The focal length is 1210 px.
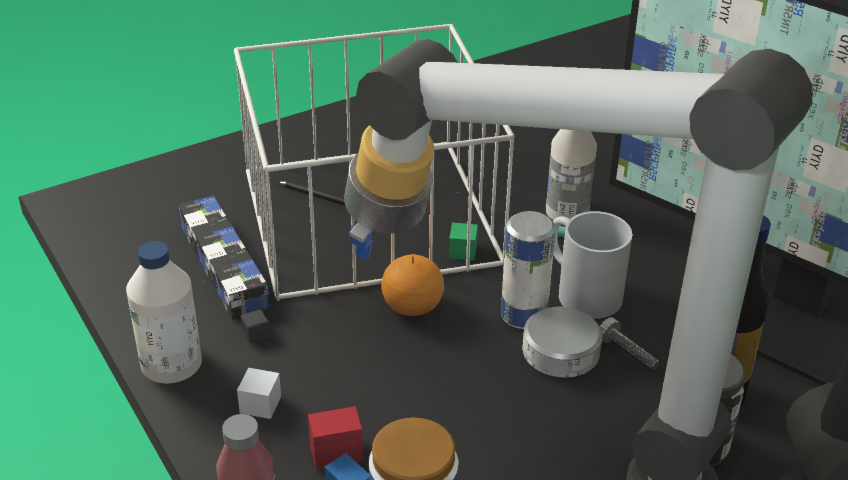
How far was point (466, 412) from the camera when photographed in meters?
1.271

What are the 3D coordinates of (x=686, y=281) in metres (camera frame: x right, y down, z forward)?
(0.217, 0.034, 1.003)

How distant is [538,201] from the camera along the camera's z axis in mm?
1565

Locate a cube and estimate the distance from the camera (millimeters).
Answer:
(461, 241), 1454 millimeters

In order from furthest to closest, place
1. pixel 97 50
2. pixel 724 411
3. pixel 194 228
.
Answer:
pixel 97 50
pixel 194 228
pixel 724 411

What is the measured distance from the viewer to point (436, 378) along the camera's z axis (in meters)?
1.310

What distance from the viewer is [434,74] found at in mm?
1040

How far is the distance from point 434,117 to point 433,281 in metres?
0.335

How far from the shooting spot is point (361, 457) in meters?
1.212

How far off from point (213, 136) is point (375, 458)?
7.199 ft

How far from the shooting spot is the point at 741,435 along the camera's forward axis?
4.097 ft

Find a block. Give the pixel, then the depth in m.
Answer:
(335, 436), 1.185 m

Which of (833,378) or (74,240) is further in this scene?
(74,240)

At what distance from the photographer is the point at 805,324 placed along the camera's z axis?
1369mm

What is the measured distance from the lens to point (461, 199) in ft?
5.142

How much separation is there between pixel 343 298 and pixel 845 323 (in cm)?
57.2

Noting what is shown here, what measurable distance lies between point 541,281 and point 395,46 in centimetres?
227.0

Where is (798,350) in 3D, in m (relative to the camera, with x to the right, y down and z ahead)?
(0.412, 0.122, 1.335)

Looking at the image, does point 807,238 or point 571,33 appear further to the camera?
point 571,33
